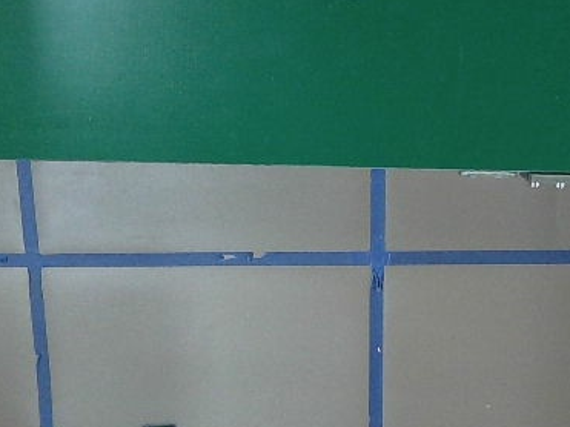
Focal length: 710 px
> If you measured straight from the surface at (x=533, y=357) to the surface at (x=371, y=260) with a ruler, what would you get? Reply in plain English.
It's about 13.8cm.
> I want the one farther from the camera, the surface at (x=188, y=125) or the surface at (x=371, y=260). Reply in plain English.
That's the surface at (x=371, y=260).
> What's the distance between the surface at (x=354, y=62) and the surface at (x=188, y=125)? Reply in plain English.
~10.4cm
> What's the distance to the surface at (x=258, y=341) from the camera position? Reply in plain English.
I'd estimate 52.9cm.
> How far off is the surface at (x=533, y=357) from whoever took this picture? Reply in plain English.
It's roughly 51.0cm from the lens.
